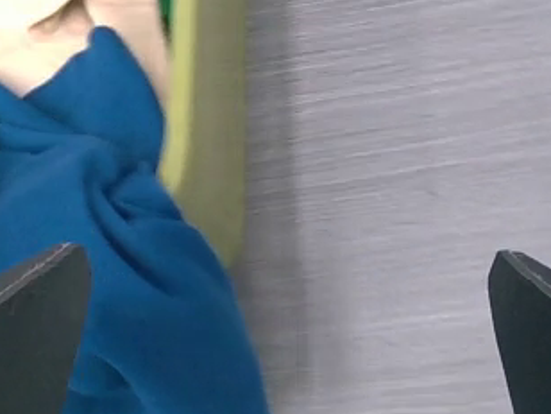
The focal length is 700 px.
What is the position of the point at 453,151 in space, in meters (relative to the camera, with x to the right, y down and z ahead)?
(0.102, -0.032, 0.395)

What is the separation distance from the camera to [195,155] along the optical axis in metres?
0.280

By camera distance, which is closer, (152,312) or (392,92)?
(152,312)

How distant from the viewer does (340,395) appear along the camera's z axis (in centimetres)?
37.8

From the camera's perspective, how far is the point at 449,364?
14.54 inches

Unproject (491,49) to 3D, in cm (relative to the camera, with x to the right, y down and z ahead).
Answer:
(12.7, -9.2, 40.4)

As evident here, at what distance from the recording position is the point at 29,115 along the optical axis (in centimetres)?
32.3

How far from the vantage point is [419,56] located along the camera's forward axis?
0.413 m

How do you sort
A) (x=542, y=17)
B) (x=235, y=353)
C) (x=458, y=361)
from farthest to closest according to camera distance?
(x=542, y=17), (x=458, y=361), (x=235, y=353)

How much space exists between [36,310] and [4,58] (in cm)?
28.3

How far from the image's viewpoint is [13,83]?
35.9cm

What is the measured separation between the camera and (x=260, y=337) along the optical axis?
0.394 metres

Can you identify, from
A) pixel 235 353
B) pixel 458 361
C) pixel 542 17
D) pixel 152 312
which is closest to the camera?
pixel 152 312

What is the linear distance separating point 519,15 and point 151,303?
0.938 feet

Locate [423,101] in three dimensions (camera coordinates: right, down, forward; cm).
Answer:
(8.6, -6.2, 40.5)

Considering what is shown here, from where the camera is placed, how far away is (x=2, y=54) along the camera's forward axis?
372 mm

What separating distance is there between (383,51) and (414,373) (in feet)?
0.616

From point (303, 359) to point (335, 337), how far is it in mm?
21

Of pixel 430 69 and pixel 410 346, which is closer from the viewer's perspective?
pixel 410 346

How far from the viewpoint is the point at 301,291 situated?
39.5cm

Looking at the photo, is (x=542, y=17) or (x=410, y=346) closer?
(x=410, y=346)

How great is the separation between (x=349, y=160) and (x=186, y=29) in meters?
0.157

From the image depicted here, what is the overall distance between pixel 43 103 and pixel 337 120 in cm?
16.8
